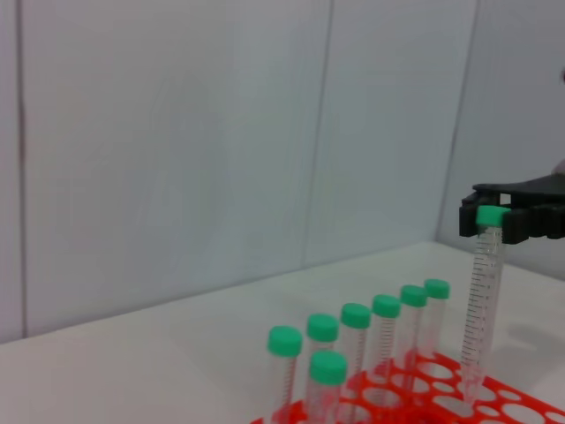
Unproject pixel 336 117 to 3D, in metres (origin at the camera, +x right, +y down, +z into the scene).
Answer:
(0.081, -0.130, 0.727)

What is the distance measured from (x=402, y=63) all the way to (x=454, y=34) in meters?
0.14

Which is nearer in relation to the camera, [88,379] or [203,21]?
[88,379]

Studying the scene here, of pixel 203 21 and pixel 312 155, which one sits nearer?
pixel 203 21

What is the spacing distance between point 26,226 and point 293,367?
0.30 meters

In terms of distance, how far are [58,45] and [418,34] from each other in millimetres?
524

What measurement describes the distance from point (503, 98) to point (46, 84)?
703 millimetres

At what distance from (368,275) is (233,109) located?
33.8 centimetres

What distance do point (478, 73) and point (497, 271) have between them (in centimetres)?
58.3

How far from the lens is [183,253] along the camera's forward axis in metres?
0.62

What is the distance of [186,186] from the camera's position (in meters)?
0.60

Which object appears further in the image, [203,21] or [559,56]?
[559,56]

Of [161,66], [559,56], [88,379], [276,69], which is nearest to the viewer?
[88,379]

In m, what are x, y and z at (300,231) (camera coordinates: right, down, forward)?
(0.033, 0.025, 0.750)

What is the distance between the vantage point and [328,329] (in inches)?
13.54

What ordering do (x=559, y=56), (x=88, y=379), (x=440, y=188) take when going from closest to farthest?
(x=88, y=379) → (x=559, y=56) → (x=440, y=188)

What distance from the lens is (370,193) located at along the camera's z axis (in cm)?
83.2

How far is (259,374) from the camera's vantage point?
0.50 meters

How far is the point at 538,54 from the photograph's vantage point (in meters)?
0.84

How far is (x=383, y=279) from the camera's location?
785 millimetres

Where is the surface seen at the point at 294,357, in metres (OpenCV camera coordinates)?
(0.011, 0.086, 0.325)

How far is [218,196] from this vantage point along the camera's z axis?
63.2 centimetres

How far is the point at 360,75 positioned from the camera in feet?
2.41
